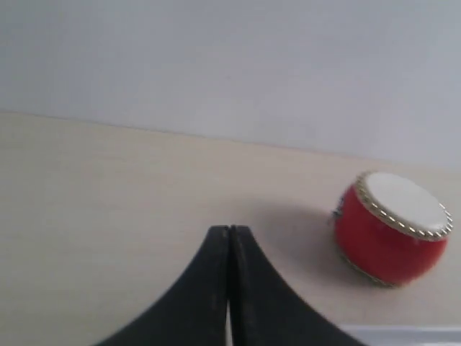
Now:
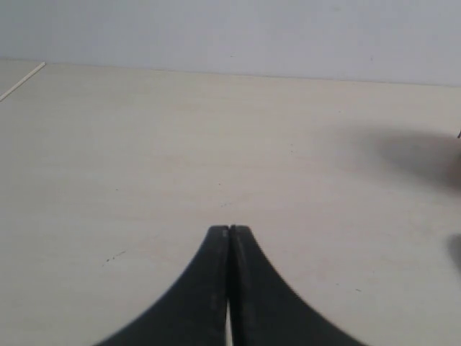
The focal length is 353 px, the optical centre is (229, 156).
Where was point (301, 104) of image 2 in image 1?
[193, 170]
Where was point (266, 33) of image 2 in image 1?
[163, 94]
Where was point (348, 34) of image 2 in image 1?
[241, 103]
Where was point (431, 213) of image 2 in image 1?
hidden
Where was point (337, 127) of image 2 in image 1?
[224, 200]
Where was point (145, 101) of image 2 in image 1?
[20, 161]
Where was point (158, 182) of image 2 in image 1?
[20, 278]
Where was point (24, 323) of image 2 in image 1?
out of view
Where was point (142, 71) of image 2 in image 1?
[23, 118]
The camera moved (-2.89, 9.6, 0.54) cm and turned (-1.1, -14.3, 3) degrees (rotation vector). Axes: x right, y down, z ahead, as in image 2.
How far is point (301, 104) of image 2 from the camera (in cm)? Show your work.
Match in image 1: (193, 170)
Lens distortion: small
With the camera's turn undone = (193, 170) rotated by (1.1, 14.3, -3) degrees = (282, 163)
Shift in y = 163 − 104 = 59 px
Pixels from centre = 163 − 156 = 7 px
Depth = (focal length × move down − pixels from centre × move ahead) ÷ shift = (353 × 9.6 − 7 × 0.54) ÷ 59 = (3388.8 − 3.78) ÷ 59 = 3385.02 ÷ 59 = 57.4 cm
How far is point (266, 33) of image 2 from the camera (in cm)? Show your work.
Match in image 1: (163, 94)
Lens distortion: small
With the camera's turn undone = (163, 94) rotated by (1.1, 14.3, -3) degrees = (248, 89)
Shift in y = 89 − 33 = 56 px
Pixels from centre = 89 − 156 = -67 px
Depth = (focal length × move down − pixels from centre × move ahead) ÷ shift = (353 × 9.6 − (-67) × 0.54) ÷ 56 = (3388.8 − (-36.18)) ÷ 56 = 3424.98 ÷ 56 = 61.2 cm
